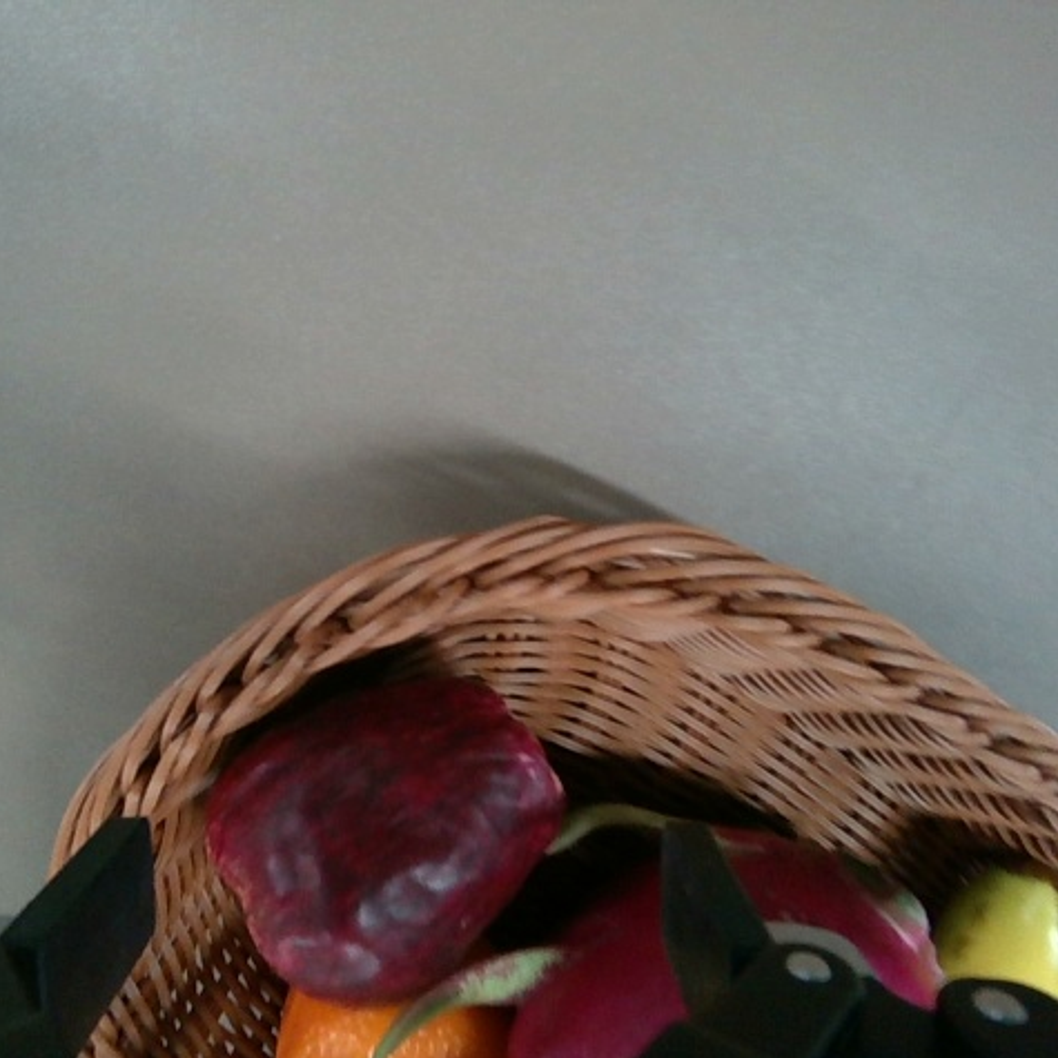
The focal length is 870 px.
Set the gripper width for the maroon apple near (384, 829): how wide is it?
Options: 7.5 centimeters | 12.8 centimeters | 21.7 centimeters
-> 7.5 centimeters
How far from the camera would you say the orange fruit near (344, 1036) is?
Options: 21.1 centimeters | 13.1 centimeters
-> 21.1 centimeters
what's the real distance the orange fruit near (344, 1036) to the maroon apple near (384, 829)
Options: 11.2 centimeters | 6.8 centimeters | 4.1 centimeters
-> 6.8 centimeters
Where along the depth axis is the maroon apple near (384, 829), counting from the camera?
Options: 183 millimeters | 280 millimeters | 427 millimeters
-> 183 millimeters
